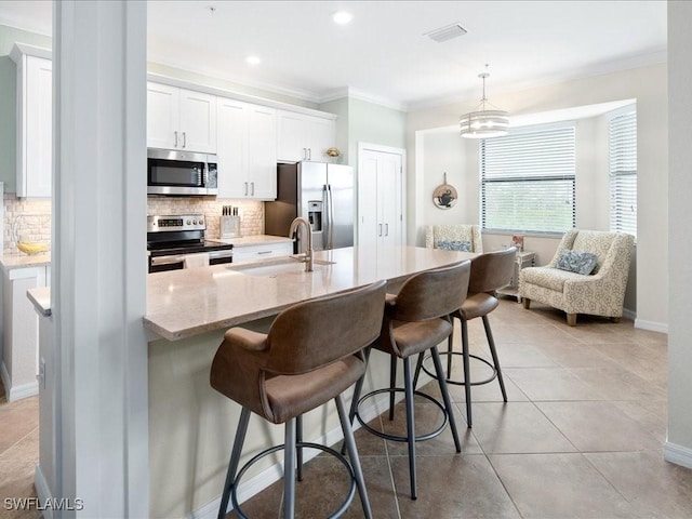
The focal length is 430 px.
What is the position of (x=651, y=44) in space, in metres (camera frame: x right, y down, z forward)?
(2.95, -2.08, 4.12)

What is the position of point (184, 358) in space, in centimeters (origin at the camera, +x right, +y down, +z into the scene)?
(-60, 37, 159)

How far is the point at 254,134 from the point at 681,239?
157 inches

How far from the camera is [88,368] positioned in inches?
51.8

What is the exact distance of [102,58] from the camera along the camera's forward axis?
127 cm

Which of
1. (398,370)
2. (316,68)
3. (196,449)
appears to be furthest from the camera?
(316,68)

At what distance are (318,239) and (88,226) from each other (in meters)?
3.77

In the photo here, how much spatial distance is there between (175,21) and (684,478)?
451cm

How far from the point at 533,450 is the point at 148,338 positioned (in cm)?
200

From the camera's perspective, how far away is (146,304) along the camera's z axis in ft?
4.72

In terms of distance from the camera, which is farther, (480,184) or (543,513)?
(480,184)

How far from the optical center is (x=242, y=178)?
4.70m

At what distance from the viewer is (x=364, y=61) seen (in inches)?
177

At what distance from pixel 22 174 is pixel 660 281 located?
231 inches

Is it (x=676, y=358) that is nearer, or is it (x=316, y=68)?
(x=676, y=358)

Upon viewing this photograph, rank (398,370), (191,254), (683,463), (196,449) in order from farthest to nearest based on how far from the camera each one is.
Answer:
(191,254), (398,370), (683,463), (196,449)

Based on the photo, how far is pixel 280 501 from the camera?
6.01 ft

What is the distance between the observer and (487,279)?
248 centimetres

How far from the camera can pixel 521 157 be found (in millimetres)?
6266

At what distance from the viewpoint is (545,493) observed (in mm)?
1921

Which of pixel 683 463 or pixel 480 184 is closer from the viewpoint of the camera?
pixel 683 463

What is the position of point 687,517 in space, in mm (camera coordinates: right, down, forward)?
(1414, 1069, 1765)

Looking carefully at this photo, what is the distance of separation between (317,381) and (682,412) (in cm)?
189
